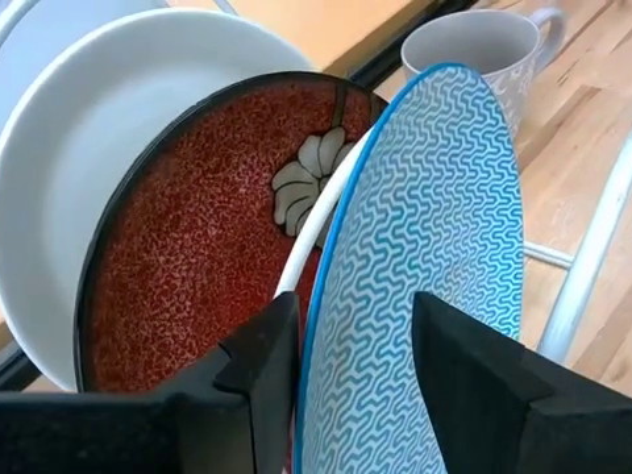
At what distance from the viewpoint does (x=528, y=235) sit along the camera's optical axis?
0.326 metres

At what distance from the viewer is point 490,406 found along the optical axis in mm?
66

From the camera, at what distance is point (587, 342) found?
0.876 ft

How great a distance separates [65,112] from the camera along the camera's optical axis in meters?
0.191

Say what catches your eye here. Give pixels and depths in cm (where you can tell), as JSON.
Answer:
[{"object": "grey mug", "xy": [479, 53], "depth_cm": 37.9}, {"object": "dark red plate", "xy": [196, 250], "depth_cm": 17.2}, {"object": "white plate", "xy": [78, 184], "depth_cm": 20.5}, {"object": "light blue plate", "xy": [427, 263]}]

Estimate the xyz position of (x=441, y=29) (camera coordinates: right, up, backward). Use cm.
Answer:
(10.9, 18.1, -37.3)

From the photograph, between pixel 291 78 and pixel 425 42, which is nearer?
pixel 291 78

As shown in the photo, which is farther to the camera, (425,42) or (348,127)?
(425,42)

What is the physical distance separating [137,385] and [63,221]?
0.309 ft

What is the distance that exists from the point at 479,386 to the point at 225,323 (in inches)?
5.24

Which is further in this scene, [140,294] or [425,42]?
[425,42]

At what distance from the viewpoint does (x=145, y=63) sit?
213 mm

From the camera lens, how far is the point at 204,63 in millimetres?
233

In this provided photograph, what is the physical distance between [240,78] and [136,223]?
0.132 m

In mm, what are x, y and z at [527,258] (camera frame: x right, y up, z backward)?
(154, -16, -314)

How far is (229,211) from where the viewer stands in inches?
7.05

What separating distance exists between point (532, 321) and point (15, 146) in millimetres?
304

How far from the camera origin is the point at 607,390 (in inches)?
2.42
